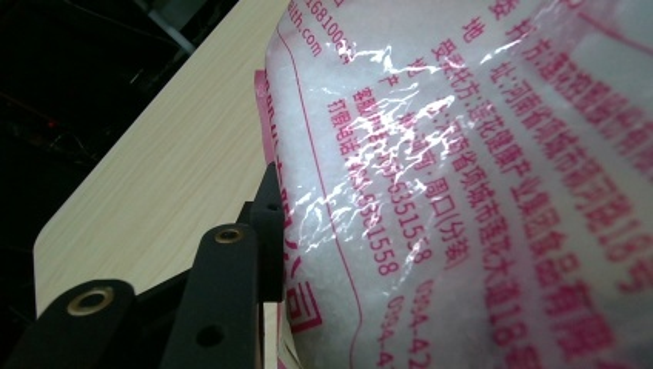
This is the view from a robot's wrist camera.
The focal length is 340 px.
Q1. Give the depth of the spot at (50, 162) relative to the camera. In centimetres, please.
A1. 118.4

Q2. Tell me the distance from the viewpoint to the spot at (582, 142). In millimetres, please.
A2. 66

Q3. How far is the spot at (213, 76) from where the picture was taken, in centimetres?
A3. 37.4

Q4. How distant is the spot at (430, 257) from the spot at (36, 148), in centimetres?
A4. 150.8

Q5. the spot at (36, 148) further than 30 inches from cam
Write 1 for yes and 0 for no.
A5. 1

